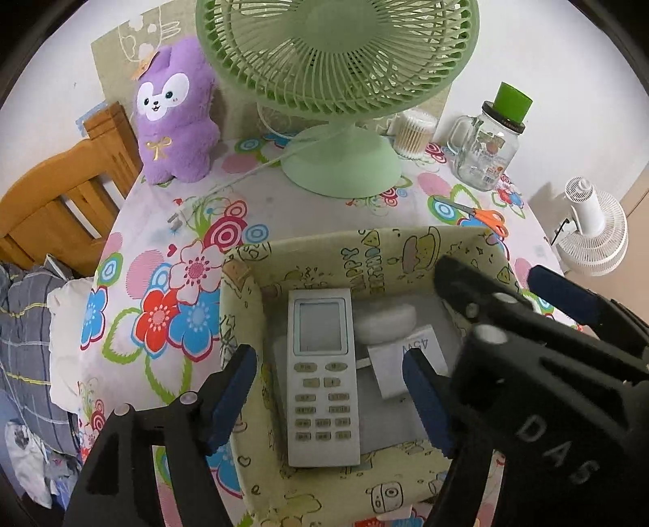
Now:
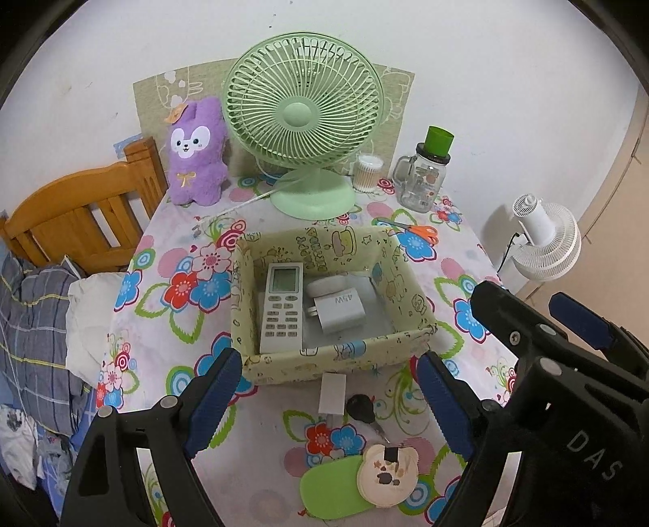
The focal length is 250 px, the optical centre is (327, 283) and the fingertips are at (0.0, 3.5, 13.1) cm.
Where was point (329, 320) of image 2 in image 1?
[394, 385]
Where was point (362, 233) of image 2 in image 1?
[451, 239]
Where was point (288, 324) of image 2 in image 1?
[335, 418]
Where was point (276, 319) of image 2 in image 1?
[313, 409]
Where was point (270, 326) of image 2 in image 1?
[303, 423]
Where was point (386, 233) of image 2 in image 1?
[484, 239]
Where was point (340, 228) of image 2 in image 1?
[419, 231]
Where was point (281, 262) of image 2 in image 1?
[311, 288]
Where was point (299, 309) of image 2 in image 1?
[352, 386]
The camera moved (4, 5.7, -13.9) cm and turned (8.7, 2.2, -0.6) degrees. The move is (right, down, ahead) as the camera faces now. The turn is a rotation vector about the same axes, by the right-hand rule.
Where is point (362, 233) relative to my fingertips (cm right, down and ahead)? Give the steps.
Match in image 1: (451, 239)
Lens distortion: too large to triangulate
Estimated depth ~ 30.9 cm
Right of the camera = (x - centre x) * depth / focal length = (362 - 327) * 30.9 / 250 = 4.3 cm
Down from the camera = (y - centre y) * depth / focal length = (233 - 283) * 30.9 / 250 = -6.2 cm
Offset = (right, down, depth) - fingertips = (4.3, -6.2, 30.9) - (0.0, 3.5, 13.1) = (4.3, -9.7, 17.8) cm
Between the fingers? no
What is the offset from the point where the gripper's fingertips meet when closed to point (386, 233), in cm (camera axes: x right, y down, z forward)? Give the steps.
Match in image 1: (484, 239)
Lens distortion: too large to triangulate
Estimated depth ~ 31.2 cm
Right of the camera ~ 7.6 cm
Down from the camera ~ -6.5 cm
Offset = (right, down, depth) - fingertips = (7.6, -6.5, 31.2) - (0.0, 3.5, 13.1) = (7.6, -10.0, 18.1) cm
Between the fingers? no
